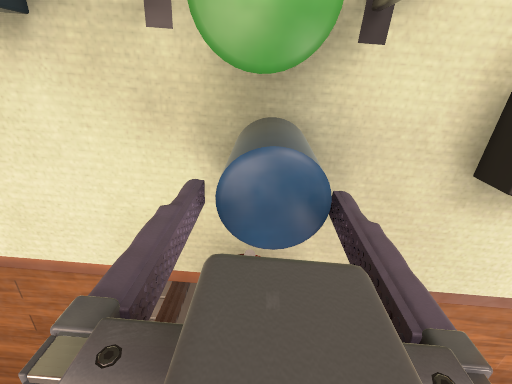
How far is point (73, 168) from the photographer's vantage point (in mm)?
221

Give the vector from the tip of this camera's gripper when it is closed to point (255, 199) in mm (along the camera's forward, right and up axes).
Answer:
(-37, -8, -1)

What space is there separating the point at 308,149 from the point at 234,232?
0.06m

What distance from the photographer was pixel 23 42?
0.18 metres

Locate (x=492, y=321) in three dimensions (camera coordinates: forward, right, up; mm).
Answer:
(1355, 1231, -674)

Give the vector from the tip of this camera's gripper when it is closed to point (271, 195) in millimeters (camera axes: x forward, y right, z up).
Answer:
(-39, 0, 1)

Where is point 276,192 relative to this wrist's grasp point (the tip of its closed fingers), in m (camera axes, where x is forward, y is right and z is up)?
(-0.039, 0.003, 0.003)

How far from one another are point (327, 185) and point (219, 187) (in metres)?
0.05

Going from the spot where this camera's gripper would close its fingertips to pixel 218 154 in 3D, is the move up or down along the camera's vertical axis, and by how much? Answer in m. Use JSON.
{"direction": "up", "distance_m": 0.033}

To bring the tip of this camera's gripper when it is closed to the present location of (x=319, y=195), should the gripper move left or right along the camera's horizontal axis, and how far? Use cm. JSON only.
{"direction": "right", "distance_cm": 2.4}

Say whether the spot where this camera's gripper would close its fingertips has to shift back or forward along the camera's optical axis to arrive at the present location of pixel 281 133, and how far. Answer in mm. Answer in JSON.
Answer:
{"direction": "back", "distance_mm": 20}

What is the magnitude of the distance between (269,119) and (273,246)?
9.3cm

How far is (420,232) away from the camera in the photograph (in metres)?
0.23

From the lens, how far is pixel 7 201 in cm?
23.8

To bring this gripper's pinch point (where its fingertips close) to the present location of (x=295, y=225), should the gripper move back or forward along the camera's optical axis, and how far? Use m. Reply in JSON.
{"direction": "back", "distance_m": 0.032}

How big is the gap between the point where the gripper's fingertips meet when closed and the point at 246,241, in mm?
37

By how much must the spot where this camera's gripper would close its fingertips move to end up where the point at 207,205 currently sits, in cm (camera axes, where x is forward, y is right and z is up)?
(6.3, -5.1, -0.9)

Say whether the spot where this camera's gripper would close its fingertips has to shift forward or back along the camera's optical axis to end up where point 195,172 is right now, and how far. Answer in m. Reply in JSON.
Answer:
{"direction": "forward", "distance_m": 0.050}

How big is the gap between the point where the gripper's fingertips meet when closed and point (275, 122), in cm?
5.2

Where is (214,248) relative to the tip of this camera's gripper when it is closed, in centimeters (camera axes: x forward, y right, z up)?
(8.3, -4.7, -5.1)
